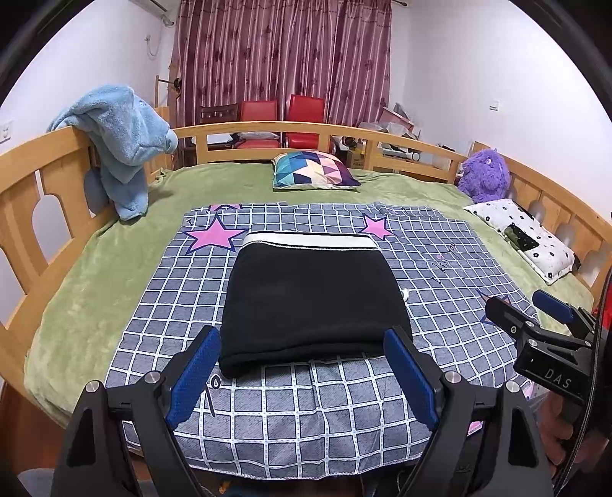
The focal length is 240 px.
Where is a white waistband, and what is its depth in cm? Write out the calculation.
Location: (311, 240)
Endpoints: (244, 239), (374, 242)
Span in pixels = sqrt((374 - 244)**2 + (242 - 239)**2) = 130 px
Physical span ~ 27.6 cm
Depth = focal length * physical span / span in pixels = 240 * 27.6 / 130 = 51.0 cm
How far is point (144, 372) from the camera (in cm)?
27.0
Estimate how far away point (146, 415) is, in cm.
5.2
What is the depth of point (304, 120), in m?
2.014
